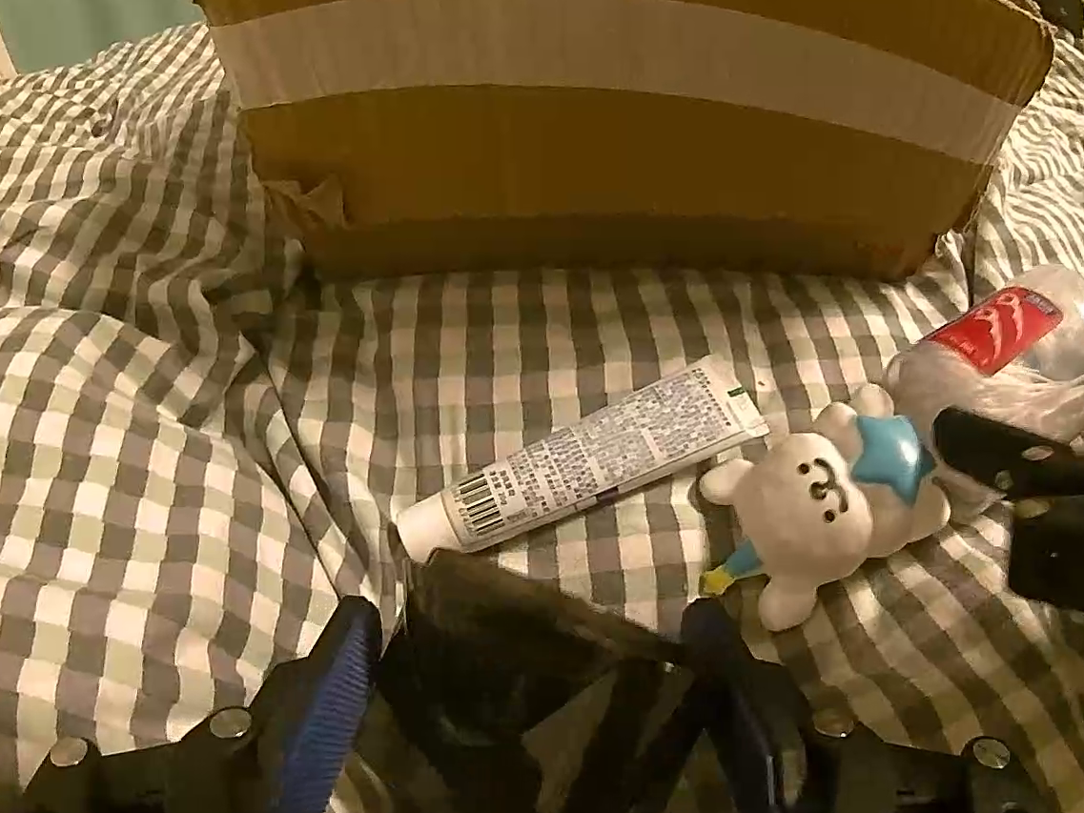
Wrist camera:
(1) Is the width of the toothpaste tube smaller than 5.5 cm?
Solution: Yes.
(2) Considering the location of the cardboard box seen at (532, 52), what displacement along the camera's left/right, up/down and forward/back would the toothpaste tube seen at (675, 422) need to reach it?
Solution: Left by 4.3 cm, then up by 9.6 cm, then back by 4.6 cm.
